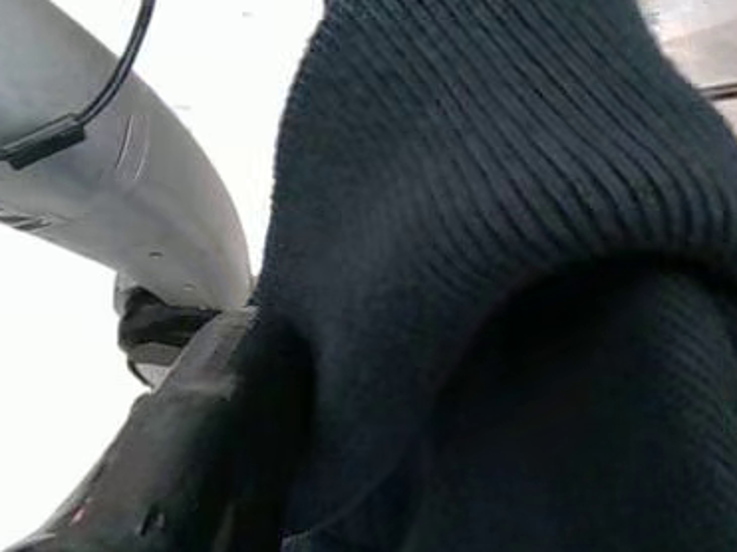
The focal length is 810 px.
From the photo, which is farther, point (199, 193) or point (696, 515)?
point (199, 193)

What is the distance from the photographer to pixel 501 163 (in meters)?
0.063

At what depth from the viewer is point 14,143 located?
31.2cm

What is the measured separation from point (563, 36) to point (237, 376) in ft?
0.142

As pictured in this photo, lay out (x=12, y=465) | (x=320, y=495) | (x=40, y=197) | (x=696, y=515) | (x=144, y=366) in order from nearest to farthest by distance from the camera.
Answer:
(x=696, y=515) < (x=320, y=495) < (x=40, y=197) < (x=144, y=366) < (x=12, y=465)

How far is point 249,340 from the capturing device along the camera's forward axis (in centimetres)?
8.7

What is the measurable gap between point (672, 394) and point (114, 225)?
343 millimetres

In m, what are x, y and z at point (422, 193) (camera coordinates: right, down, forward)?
(0.005, -0.007, 0.068)

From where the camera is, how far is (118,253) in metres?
0.395

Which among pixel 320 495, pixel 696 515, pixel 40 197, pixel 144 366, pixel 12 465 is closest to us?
pixel 696 515

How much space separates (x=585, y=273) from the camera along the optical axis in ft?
0.210

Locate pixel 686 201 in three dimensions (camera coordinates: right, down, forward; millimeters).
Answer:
(25, -6, 60)

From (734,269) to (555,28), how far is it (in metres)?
0.025

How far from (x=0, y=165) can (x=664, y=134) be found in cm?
30.1

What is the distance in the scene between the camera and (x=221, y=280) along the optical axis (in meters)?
0.449

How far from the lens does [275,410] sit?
80 mm

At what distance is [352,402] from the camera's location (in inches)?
3.34

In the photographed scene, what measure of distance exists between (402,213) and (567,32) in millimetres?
21

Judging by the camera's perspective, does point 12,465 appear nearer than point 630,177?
No

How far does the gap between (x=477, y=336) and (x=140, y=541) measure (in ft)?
0.105

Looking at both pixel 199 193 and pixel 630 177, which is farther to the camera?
pixel 199 193

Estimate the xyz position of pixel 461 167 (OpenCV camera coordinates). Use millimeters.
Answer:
(8, -9, 65)

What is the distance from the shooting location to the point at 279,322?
0.093 meters
